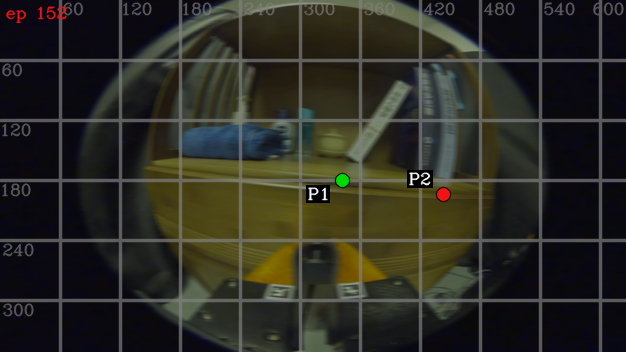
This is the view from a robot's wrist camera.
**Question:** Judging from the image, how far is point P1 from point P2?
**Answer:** ~12.1 cm

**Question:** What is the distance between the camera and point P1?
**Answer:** ~14.2 cm

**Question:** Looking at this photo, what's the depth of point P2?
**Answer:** ~14.0 cm

